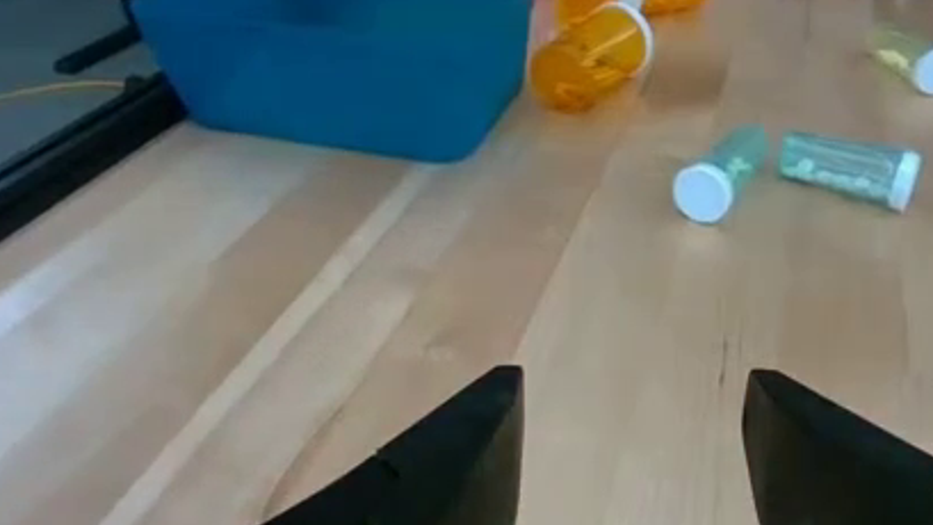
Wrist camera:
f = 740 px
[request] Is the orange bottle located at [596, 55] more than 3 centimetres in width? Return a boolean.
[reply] True
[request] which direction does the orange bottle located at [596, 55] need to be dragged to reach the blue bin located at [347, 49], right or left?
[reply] Left
